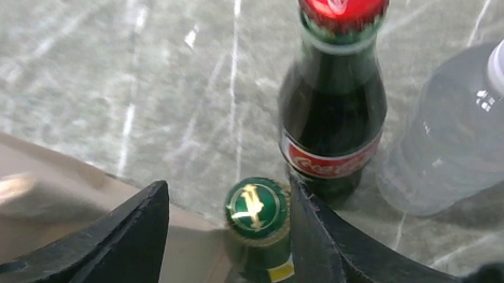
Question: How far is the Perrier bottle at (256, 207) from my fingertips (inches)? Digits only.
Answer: 0.9

